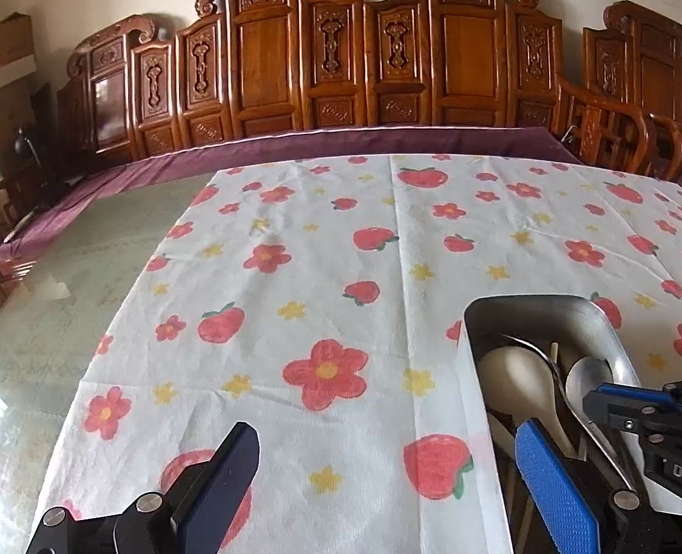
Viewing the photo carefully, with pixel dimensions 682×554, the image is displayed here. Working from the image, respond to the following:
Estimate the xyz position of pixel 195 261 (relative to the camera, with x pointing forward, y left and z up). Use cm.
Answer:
(44.7, 18.4, 2.3)

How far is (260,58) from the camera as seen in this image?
1.151 m

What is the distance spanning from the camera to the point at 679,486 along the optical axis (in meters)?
0.075

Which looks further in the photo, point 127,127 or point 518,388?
point 127,127

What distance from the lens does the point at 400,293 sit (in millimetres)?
360

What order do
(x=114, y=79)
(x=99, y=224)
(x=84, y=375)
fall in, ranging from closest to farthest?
(x=84, y=375)
(x=99, y=224)
(x=114, y=79)

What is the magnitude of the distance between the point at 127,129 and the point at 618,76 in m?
1.934

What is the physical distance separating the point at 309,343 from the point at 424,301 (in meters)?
0.115

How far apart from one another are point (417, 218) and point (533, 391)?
29.5 cm

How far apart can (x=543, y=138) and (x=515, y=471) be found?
1.171m

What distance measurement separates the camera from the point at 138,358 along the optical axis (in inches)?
12.96

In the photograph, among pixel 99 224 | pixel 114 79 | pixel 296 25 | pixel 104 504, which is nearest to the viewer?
pixel 104 504

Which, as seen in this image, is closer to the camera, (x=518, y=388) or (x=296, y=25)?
(x=518, y=388)

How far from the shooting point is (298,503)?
21.1 centimetres

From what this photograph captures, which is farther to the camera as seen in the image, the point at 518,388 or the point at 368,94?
the point at 368,94

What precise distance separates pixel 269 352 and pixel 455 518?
0.667 ft

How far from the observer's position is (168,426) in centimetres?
26.5

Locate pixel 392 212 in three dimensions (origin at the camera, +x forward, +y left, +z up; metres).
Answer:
(0.487, -0.067, 0.086)

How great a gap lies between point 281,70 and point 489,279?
1.150 metres

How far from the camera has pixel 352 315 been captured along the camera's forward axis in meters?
0.343

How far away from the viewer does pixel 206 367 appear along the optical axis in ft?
1.024

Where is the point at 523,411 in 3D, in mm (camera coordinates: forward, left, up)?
(216, -121, -88)

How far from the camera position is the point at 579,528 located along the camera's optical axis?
5.8 centimetres
